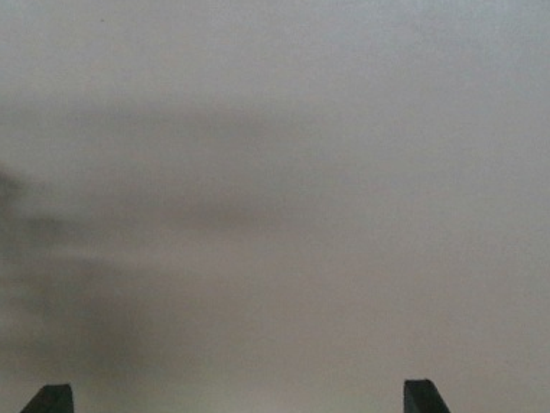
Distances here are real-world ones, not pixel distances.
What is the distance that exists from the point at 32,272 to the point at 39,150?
15.1cm

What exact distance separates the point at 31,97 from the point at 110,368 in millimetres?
343

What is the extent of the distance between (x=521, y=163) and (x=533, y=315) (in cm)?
18.2

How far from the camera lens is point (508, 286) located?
2.080ft

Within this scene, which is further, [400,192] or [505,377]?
[505,377]

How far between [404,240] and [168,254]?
0.891ft

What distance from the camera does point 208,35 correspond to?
0.576 metres

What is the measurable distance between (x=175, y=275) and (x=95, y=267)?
9.6cm

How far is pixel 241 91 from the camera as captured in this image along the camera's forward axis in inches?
23.28

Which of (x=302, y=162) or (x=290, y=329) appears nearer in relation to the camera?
(x=302, y=162)

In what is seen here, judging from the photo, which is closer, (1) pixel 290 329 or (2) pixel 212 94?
(2) pixel 212 94

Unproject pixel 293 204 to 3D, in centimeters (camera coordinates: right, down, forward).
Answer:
(2.1, -0.3, 62.4)

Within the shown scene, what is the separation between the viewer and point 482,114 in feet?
1.899

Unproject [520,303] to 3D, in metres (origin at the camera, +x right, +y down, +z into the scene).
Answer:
(0.281, 0.111, 0.639)

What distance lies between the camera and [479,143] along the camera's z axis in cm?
58.8

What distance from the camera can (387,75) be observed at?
0.574m

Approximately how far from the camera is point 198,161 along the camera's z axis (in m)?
0.618

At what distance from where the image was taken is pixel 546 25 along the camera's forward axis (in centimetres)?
54.7

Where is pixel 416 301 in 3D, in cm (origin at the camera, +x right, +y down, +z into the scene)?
(16.3, 10.9, 64.8)

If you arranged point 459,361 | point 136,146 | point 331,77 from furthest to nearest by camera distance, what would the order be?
point 459,361
point 136,146
point 331,77

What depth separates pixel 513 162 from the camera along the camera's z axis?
0.592 metres

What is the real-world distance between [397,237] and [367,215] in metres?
0.043

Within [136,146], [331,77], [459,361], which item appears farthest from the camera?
[459,361]
